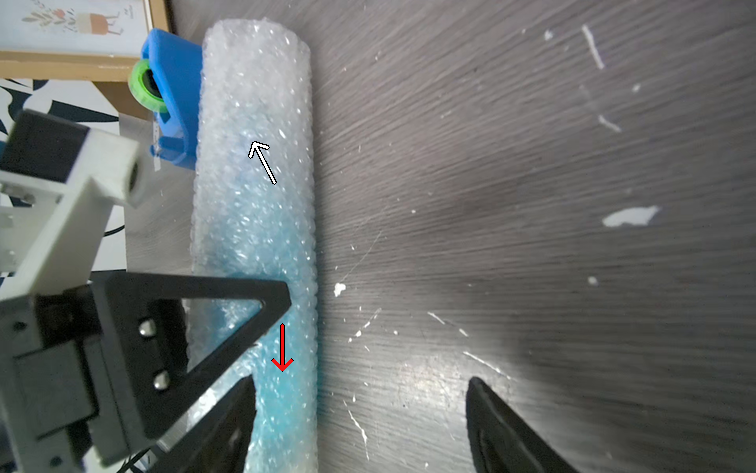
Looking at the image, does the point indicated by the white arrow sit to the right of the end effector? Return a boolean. false
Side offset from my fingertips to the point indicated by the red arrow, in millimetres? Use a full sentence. Lining my fingers up with the point indicated by the red arrow takes a sideways move of 50 mm left.
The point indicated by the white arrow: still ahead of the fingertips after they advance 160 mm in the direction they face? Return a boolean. false
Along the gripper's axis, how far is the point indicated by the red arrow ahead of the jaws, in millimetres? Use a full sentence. Counting only the direction the gripper points, the point indicated by the red arrow is ahead of the jaw tips by 42 mm.
